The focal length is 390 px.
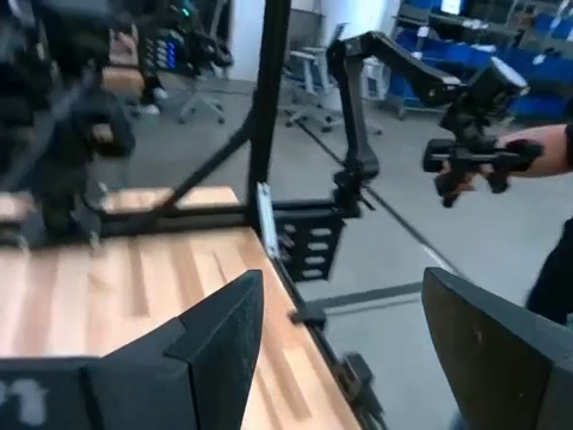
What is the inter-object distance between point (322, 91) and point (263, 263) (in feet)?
13.130

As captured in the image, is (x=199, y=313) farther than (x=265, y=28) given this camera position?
No

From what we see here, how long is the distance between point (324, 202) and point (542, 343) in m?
0.928

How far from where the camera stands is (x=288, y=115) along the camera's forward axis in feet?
15.209

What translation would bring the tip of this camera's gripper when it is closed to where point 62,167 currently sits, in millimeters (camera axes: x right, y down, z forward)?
(-251, -69, 311)

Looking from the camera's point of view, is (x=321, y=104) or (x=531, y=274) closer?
(x=531, y=274)

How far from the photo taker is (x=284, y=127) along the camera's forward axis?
4.337m

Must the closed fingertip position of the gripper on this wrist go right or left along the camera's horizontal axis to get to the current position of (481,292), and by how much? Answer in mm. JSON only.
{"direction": "right", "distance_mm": 27}

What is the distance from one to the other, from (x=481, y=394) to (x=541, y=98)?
700.1 cm

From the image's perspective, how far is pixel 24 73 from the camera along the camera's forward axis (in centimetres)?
37.2

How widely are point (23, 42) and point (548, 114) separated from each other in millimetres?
6940

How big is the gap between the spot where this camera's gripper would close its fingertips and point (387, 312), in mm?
2014

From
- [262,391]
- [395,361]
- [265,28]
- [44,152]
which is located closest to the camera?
[44,152]

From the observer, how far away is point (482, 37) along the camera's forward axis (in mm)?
5194

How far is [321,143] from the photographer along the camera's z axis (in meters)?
4.037

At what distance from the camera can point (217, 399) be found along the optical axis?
70 mm

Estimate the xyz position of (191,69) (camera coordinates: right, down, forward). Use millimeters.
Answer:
(-486, -748, 2031)

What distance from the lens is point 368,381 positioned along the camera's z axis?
503mm

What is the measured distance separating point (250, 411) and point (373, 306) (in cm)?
162.8

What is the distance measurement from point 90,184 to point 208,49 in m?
1.398

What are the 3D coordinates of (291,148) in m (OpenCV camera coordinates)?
(0.058, -0.650, 3.820)

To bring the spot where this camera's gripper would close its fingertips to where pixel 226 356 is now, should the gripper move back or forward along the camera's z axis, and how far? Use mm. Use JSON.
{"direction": "back", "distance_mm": 35}

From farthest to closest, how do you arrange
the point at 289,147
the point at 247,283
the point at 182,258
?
the point at 289,147 → the point at 182,258 → the point at 247,283

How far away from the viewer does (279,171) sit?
3323mm

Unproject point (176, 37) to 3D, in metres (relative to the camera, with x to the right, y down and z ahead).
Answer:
(-0.581, -0.937, 2.086)

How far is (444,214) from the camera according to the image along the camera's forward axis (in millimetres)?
3140

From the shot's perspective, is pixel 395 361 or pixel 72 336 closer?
pixel 72 336
